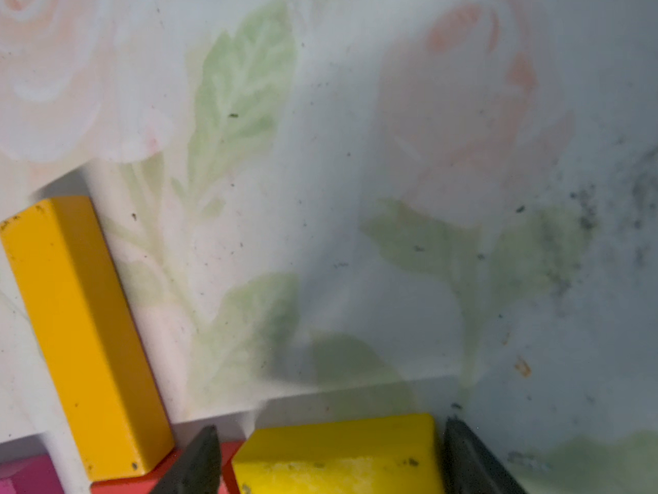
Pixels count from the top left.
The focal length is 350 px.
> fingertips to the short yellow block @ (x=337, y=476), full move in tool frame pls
Move the gripper 0.0 centimeters right, 0.5 centimeters down and 0.7 centimeters back.
